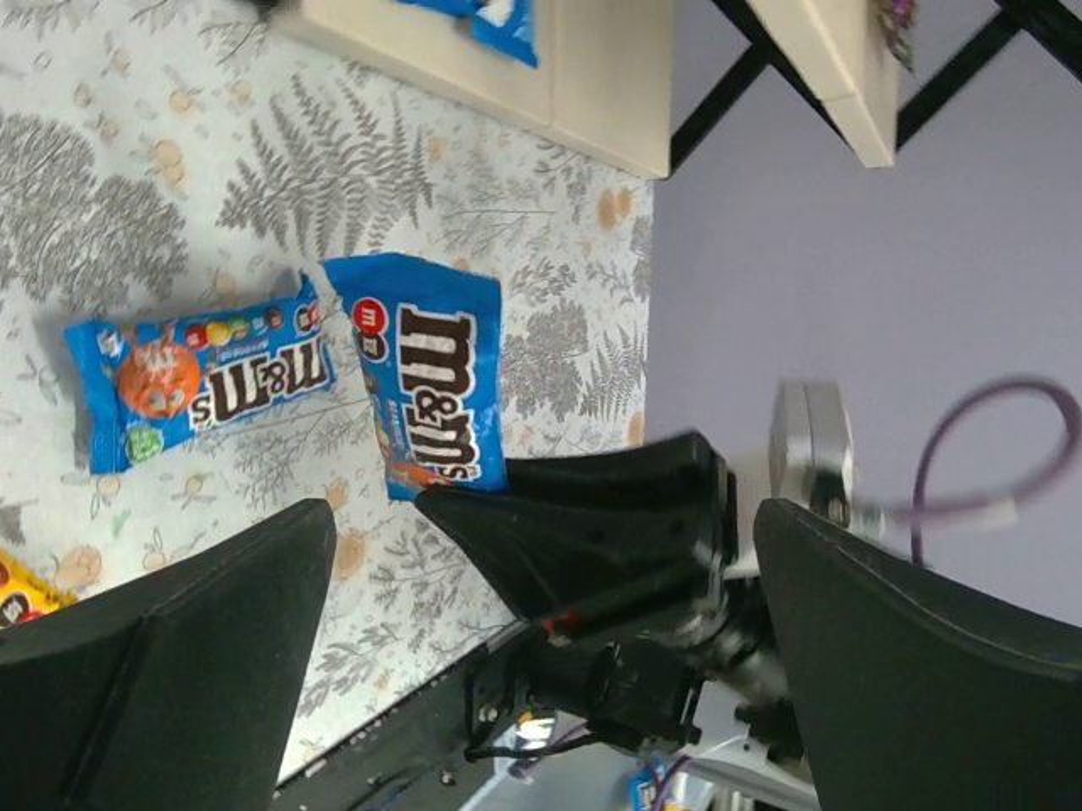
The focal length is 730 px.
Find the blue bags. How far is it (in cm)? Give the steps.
Position in the image: (430, 381)
Edge pixels: (365, 380), (500, 364)
Size in the image = sqrt((500 - 365)^2 + (380 - 364)^2) = 136 px
Actual size ≈ 5.0 cm
Distance = focal length * actual size / size in the image = 730 * 5.0 / 136 = 26.8 cm
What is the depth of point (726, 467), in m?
0.32
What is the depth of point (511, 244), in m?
0.54
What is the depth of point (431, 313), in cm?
24.1
